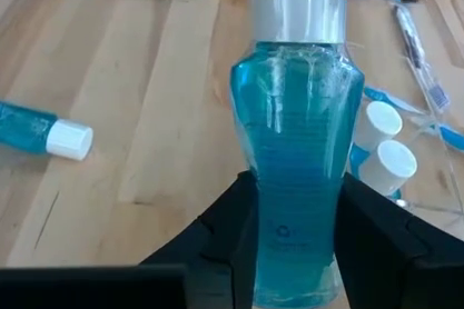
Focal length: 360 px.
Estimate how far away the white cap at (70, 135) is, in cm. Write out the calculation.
True size ≈ 2.1 cm
Endpoints: (65, 156), (74, 122)
Size in pixels = √((74 − 65)² + (156 − 122)²) = 35 px
Distance from the camera = focal length × true size / size in pixels = 360 × 2.1 / 35 = 21.6 cm
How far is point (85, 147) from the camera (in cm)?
23.2
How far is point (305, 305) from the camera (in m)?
0.10
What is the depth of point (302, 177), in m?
0.09
